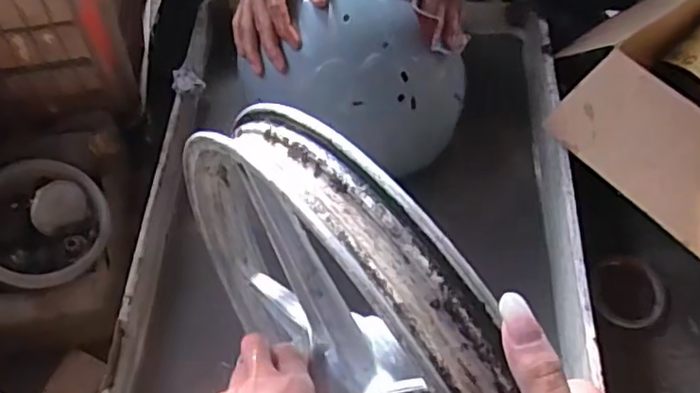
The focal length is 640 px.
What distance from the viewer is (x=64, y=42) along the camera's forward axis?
80.3cm

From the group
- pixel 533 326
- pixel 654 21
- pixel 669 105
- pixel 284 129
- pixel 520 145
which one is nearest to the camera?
pixel 533 326

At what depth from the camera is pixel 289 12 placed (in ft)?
2.150

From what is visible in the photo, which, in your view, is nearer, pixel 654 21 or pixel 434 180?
pixel 654 21

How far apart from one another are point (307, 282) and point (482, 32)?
60.9 centimetres

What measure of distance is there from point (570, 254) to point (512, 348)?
0.430 metres

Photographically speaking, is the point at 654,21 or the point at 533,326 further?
the point at 654,21

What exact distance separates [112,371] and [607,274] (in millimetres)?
584

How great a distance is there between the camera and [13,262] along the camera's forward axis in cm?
66.9

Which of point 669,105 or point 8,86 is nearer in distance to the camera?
point 669,105

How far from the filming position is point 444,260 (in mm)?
320

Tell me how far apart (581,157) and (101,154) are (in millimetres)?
574

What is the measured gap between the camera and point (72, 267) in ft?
2.286

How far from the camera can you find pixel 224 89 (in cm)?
96.2

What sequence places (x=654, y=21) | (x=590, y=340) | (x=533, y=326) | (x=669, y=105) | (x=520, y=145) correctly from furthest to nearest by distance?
(x=520, y=145) → (x=654, y=21) → (x=669, y=105) → (x=590, y=340) → (x=533, y=326)

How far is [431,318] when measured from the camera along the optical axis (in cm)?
32.0

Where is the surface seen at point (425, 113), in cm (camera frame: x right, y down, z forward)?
(8.4, -9.3, 72.3)

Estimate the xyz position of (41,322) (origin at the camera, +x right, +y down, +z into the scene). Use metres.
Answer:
(-0.362, 0.148, 0.721)

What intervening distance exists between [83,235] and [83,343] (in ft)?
0.441

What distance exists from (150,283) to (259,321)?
0.137 m

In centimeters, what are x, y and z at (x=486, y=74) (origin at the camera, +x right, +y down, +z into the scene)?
(19.3, -17.4, 92.5)

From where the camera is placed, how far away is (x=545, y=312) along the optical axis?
73.9 cm

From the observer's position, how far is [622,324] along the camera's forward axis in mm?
782
